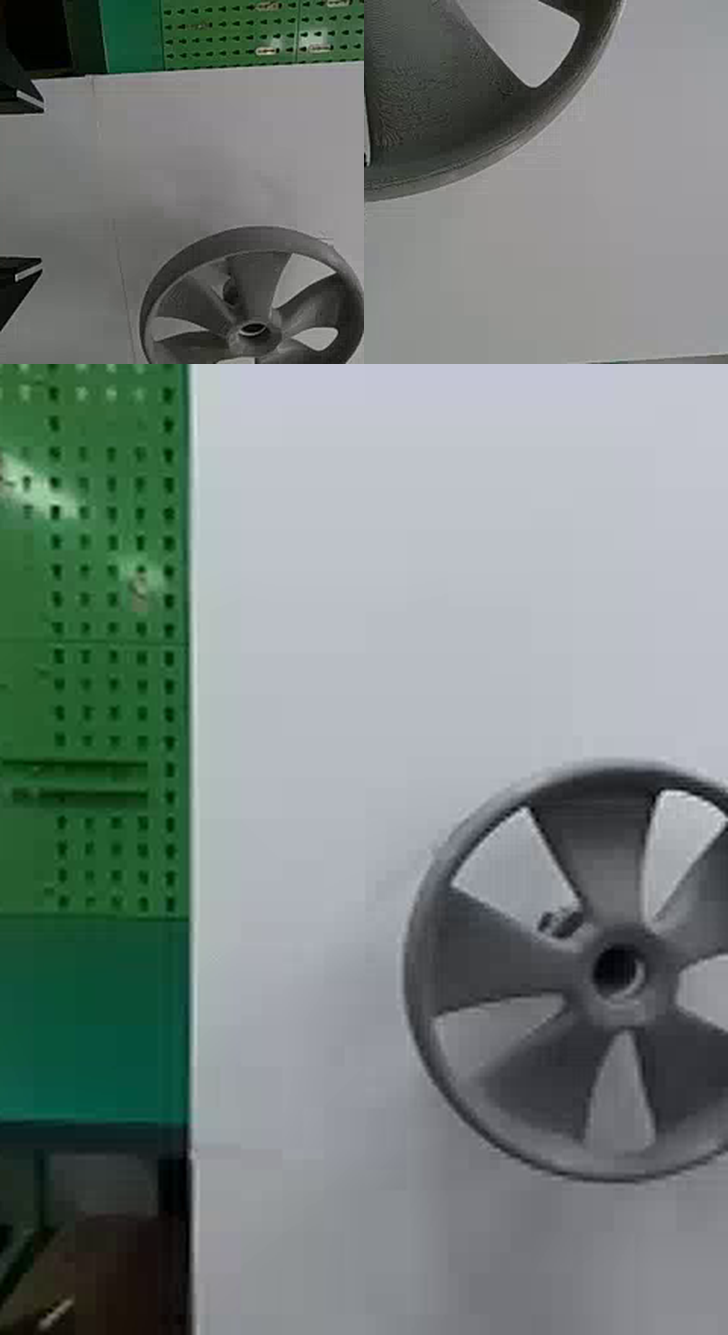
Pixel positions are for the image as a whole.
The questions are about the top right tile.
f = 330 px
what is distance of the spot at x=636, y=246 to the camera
32.1cm
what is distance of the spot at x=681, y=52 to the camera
33.5cm
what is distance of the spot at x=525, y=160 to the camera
28.3cm
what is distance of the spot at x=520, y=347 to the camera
28.4cm
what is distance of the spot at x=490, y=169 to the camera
27.2cm
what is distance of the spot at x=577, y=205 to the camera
30.0cm
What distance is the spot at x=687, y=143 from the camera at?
33.8cm
